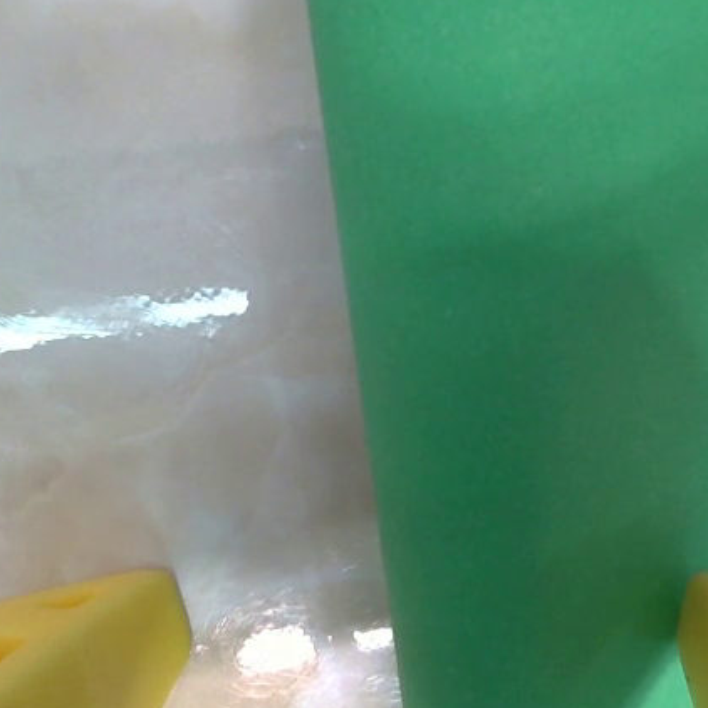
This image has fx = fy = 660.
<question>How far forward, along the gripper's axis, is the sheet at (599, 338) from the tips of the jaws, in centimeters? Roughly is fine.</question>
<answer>Roughly 1 centimeter ahead of the tips.</answer>
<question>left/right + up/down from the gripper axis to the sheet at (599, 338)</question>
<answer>Go 23 mm to the right and 36 mm up.</answer>
